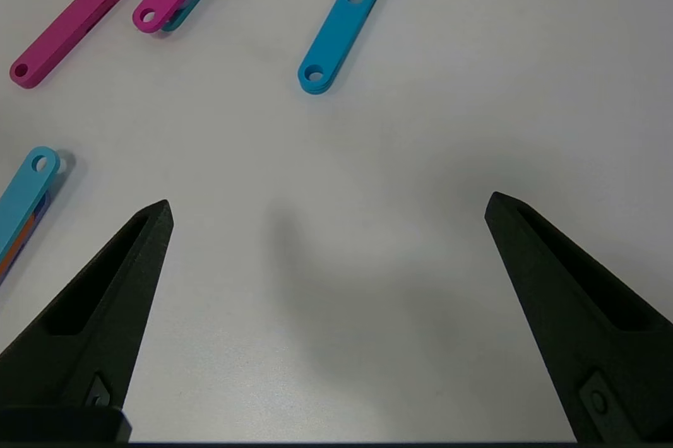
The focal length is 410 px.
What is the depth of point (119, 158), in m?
0.228
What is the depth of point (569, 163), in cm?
18.8
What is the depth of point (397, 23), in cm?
21.9
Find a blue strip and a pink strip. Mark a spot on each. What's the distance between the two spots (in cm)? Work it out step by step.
Blue strip: at (321, 65), depth: about 21.2 cm
Pink strip: at (32, 67), depth: about 24.4 cm
Offset in the image plane: about 17.2 cm
Depth offset = 24.4 - 21.2 = 3.2 cm
Total distance = sqrt(offset in the image plane^2 + depth offset^2) = sqrt(17.2^2 + 3.2^2) = 17.5 cm
